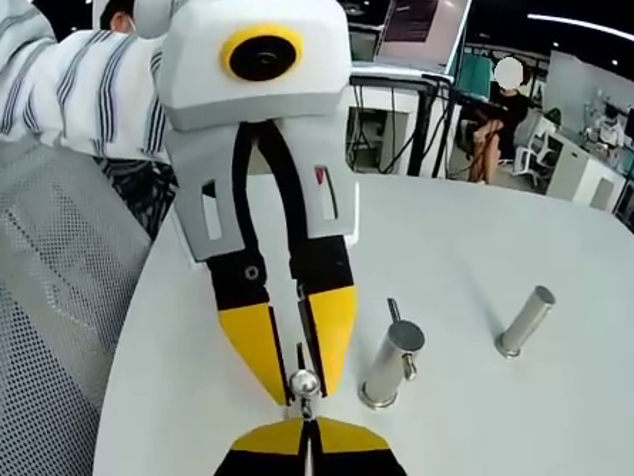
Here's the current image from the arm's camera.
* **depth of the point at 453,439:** 0.15 metres
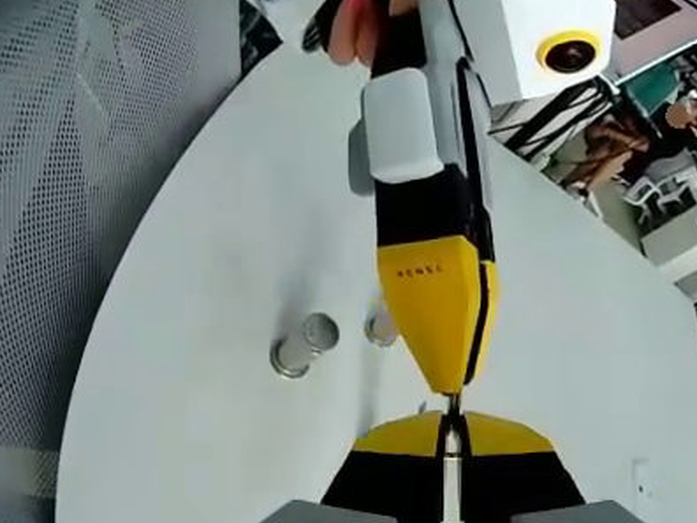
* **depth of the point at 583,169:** 1.78 metres
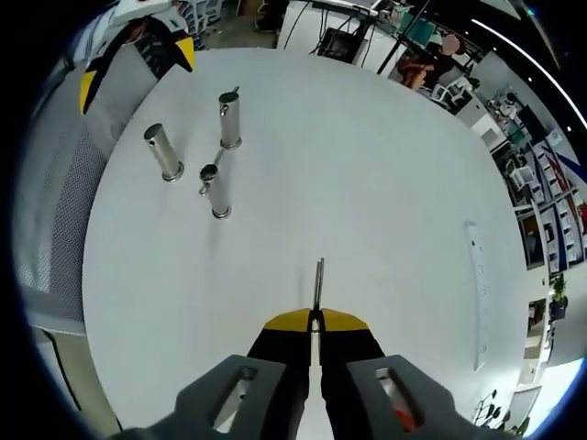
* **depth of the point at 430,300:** 0.20 metres
